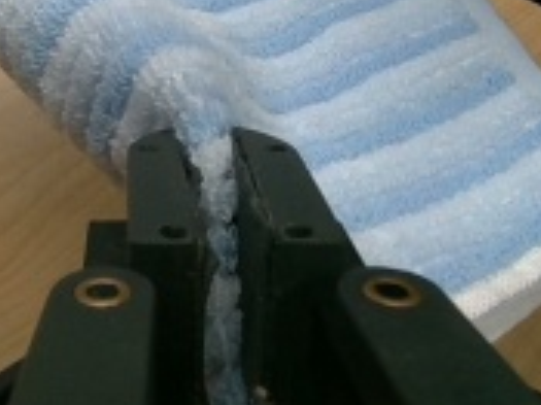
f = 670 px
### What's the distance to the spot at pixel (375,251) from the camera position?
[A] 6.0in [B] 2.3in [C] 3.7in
A

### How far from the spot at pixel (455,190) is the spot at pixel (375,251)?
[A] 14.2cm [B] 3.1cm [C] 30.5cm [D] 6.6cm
B

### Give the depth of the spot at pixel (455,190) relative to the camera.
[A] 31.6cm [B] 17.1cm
B

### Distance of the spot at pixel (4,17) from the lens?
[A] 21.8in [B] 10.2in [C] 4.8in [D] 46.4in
C

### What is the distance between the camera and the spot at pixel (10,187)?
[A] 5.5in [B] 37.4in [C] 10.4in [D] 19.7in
C

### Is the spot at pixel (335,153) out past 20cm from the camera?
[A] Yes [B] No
B

